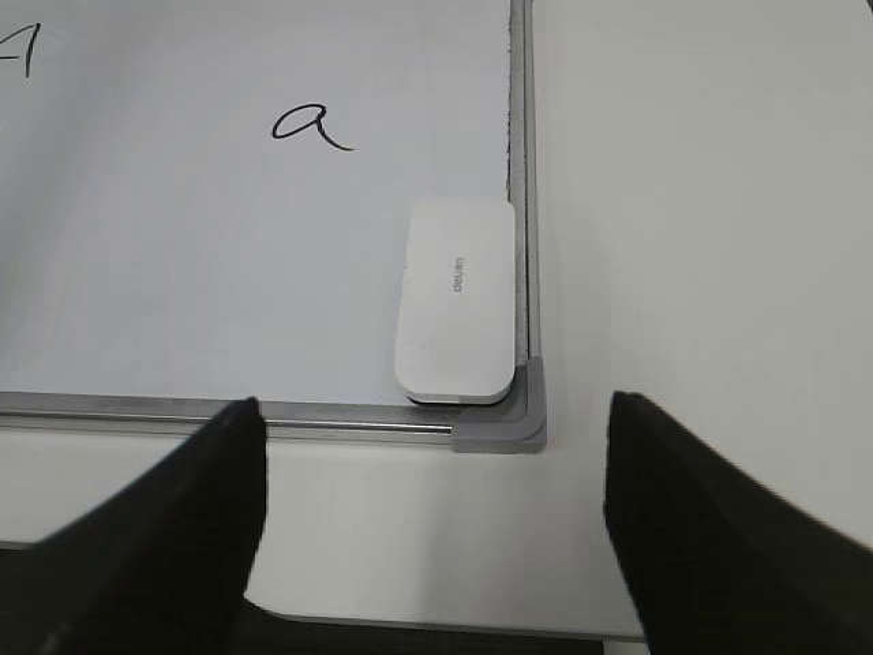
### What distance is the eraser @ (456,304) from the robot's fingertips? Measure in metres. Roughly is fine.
about 0.24 m

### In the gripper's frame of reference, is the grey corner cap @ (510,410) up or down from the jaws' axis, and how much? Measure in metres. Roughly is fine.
down 0.11 m

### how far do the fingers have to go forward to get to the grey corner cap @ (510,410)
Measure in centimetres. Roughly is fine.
about 18 cm

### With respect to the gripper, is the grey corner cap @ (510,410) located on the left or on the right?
right

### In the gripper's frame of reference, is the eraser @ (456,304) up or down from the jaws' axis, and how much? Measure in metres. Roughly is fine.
down 0.07 m

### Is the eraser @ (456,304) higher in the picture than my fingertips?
yes

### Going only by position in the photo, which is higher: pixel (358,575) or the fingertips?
the fingertips

